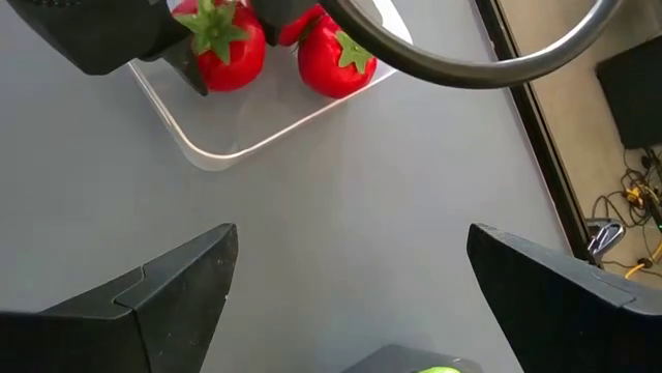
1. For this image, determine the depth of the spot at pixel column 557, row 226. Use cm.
43.6 cm
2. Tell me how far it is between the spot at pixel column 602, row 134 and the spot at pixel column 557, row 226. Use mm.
1984 mm
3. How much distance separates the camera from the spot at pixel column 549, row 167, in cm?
43.5 cm
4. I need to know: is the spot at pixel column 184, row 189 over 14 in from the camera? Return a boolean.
False
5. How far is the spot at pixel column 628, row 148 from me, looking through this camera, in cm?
201.0 cm
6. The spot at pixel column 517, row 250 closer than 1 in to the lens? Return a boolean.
False
